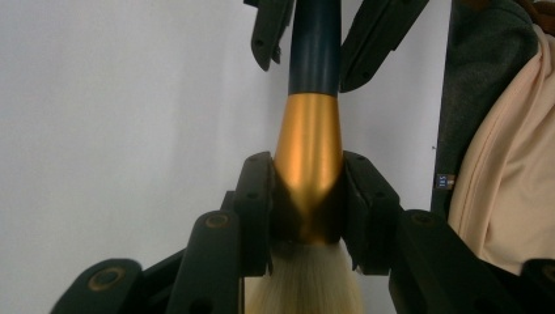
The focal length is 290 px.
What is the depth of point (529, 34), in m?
0.23
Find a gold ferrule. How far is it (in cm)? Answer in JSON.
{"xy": [306, 220], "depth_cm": 7.4}
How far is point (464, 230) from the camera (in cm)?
23.9
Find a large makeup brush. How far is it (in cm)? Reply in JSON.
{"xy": [309, 287], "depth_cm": 6.8}
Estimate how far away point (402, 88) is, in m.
0.18
